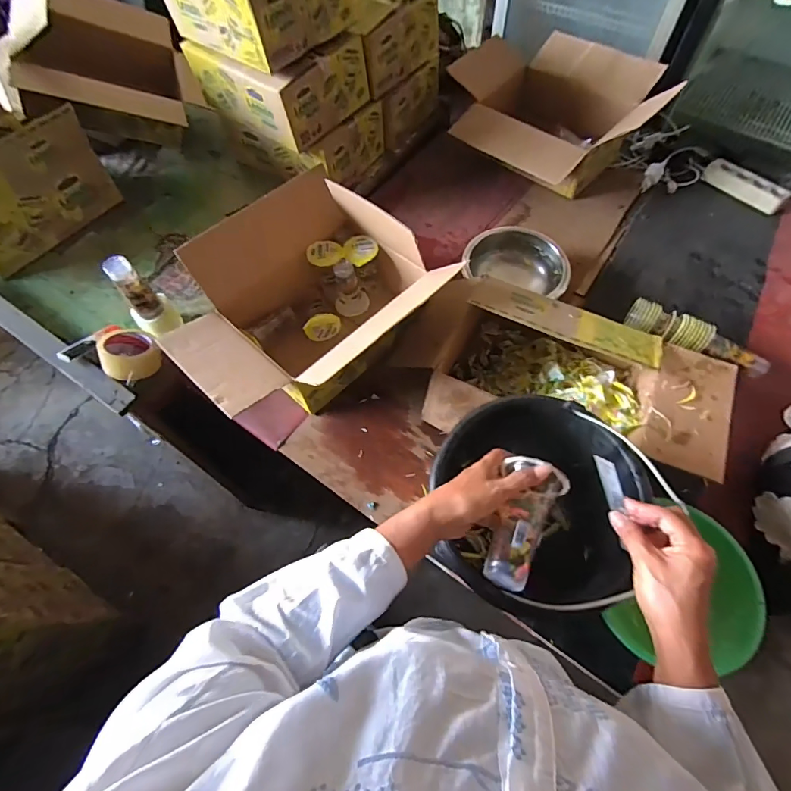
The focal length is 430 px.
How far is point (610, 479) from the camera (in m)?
0.44
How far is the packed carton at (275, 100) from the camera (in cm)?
93.9
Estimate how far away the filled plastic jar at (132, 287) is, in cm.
78.3
